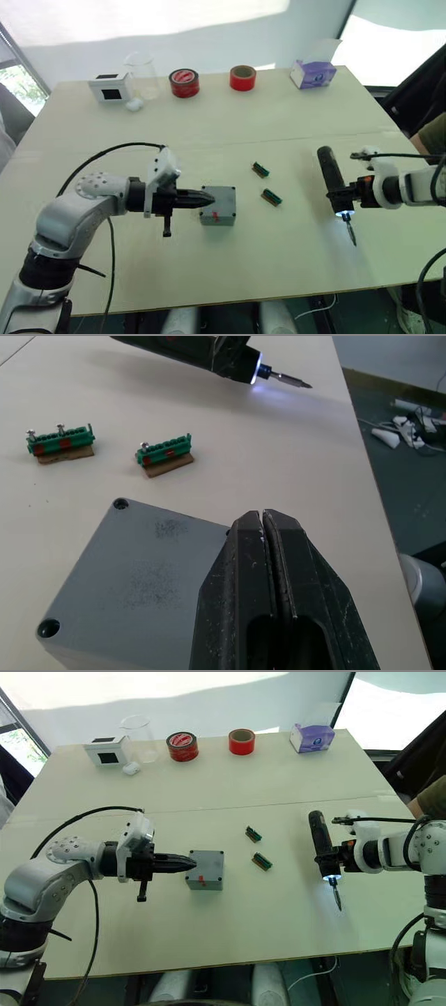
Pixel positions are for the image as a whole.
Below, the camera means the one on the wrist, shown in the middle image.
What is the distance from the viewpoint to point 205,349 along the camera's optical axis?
316mm

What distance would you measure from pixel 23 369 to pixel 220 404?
0.671 feet

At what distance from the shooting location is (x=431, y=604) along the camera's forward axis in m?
0.334

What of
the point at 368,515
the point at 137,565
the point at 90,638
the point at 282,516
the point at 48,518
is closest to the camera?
the point at 282,516

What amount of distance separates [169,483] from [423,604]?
0.306 m

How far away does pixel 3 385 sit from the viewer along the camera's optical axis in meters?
0.294

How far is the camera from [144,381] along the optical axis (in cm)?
32.8

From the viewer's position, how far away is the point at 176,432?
0.293 meters

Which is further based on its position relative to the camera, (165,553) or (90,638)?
(165,553)

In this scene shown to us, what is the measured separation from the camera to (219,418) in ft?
1.033

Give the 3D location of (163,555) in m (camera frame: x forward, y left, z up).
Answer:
(0.149, 0.028, -0.025)

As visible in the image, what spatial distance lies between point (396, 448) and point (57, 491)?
1500 mm

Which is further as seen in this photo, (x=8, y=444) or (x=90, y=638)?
(x=8, y=444)

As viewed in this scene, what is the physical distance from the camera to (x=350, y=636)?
5.8 centimetres

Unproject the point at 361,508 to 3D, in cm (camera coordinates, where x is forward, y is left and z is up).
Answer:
(27.8, -12.6, -0.6)

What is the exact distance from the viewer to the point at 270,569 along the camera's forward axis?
6.7 centimetres

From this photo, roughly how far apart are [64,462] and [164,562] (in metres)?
0.155
